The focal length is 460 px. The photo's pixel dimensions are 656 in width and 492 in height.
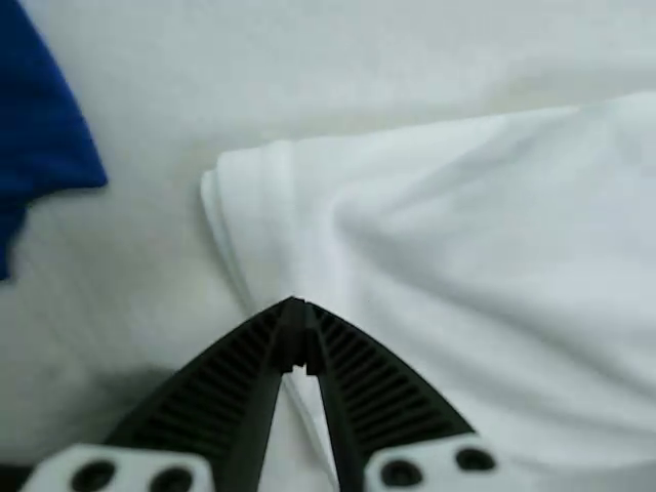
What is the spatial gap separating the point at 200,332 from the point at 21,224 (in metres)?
0.064

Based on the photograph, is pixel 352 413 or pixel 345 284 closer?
pixel 352 413

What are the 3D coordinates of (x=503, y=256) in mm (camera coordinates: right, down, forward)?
(58, 3, 154)

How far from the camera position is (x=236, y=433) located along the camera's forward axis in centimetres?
8.4

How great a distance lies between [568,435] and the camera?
0.185 metres

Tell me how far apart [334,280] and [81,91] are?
0.297 ft

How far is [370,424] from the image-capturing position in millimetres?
85

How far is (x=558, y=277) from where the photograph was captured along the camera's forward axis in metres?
0.157

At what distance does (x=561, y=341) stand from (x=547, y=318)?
0.013m

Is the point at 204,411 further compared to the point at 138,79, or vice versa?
the point at 138,79

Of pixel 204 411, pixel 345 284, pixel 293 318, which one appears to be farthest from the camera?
pixel 345 284

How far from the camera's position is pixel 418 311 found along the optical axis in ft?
0.533

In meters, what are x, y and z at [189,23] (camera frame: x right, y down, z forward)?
(-0.036, -0.057, 0.119)

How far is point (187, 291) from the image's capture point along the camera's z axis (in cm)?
15.2

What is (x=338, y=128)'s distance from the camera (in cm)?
13.1

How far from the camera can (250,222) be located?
139 mm

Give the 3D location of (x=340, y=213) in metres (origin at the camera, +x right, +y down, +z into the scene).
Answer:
(0.004, -0.010, 0.142)

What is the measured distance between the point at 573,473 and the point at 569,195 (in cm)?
12.0

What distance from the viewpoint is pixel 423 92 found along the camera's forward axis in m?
0.127

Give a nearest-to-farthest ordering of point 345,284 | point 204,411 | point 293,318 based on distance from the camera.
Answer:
point 204,411, point 293,318, point 345,284

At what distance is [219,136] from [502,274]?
10.1 cm

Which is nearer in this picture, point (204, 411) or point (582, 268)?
point (204, 411)

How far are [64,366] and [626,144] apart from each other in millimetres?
199
